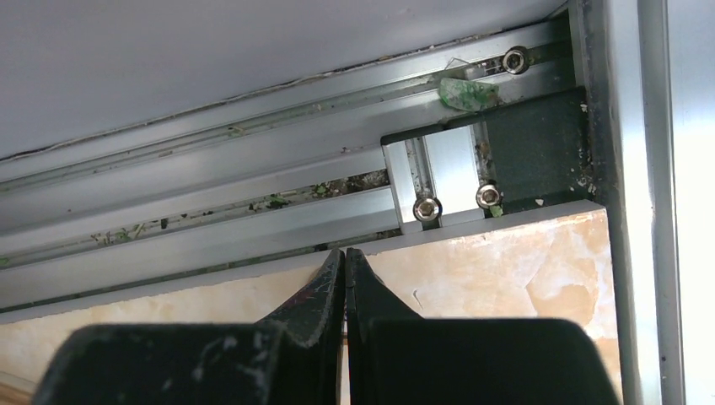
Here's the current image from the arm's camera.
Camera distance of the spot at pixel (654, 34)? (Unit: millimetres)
134
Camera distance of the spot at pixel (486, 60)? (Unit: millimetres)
187
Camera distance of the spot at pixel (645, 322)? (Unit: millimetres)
161
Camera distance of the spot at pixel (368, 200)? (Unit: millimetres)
176
